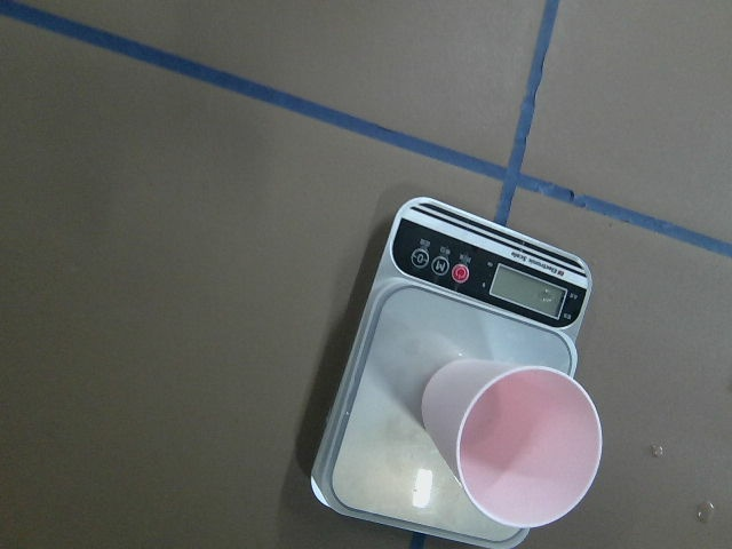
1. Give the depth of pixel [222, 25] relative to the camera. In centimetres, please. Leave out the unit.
32.4
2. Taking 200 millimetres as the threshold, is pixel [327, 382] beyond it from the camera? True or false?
true
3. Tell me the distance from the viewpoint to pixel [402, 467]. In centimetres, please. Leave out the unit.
34.1
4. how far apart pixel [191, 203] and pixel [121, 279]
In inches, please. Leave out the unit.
2.4
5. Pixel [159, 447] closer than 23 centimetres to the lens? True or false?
false
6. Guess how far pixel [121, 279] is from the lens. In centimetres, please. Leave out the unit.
31.9
